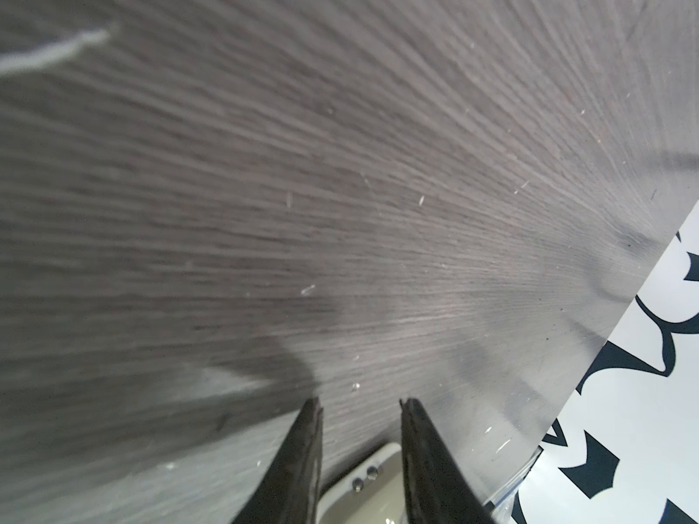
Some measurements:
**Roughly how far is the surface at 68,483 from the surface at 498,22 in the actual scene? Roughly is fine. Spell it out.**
fifteen centimetres

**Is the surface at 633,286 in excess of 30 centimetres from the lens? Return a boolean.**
true

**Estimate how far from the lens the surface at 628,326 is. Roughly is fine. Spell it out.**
fifty-two centimetres

